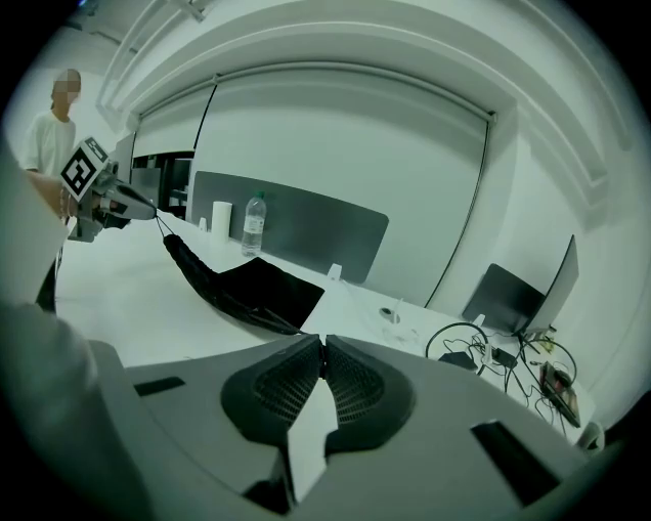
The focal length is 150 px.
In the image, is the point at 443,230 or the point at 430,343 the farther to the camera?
the point at 443,230

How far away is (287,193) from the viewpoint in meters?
0.46

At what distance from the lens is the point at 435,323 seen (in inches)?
16.64

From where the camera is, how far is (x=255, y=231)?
0.47m

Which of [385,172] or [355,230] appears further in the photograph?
[385,172]

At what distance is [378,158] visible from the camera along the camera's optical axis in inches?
23.75

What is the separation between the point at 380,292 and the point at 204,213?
3.007ft

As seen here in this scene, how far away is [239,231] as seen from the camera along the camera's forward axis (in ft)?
1.78

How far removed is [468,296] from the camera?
0.49 m

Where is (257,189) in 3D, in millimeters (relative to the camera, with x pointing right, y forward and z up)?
(-232, 478, 240)

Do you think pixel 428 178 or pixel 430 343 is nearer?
pixel 430 343

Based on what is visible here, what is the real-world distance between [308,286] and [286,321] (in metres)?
0.16

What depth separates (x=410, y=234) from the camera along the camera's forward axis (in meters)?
0.67

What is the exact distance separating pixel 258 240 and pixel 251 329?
0.32m

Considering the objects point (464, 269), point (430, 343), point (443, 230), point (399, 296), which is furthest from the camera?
point (399, 296)

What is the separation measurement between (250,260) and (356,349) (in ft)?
1.58

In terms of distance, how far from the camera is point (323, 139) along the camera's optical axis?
62.1 centimetres

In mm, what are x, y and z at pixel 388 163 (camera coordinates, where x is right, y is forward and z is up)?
(282, 601, 437)

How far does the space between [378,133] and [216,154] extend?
0.94 m

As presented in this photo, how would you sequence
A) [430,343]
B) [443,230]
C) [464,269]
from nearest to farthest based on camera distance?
1. [430,343]
2. [464,269]
3. [443,230]

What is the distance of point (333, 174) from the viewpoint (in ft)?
2.17

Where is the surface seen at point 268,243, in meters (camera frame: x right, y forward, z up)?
(-0.202, 0.531, 0.062)

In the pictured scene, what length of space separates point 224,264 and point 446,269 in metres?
0.96
